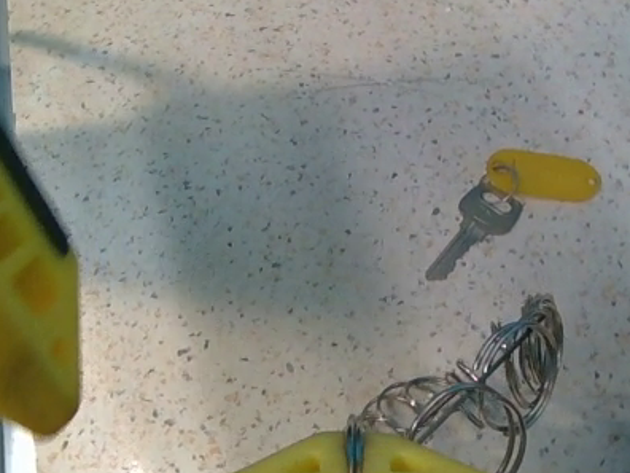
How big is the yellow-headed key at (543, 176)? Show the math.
Actual size ≈ 5.0 cm
Opposite edges: (485, 170), (600, 183)
Apparent size = √((600 − 485)² + (183 − 170)²) = 116 px
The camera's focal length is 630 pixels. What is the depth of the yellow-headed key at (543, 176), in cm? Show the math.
Depth = focal length × actual size / apparent size = 630 × 5.0 / 116 = 27.2 cm
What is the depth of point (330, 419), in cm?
23.8
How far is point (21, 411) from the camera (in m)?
0.133
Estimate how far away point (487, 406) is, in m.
0.231
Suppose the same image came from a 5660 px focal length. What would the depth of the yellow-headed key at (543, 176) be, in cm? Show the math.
Depth = focal length × actual size / apparent size = 5660 × 5.0 / 116 = 244.0 cm
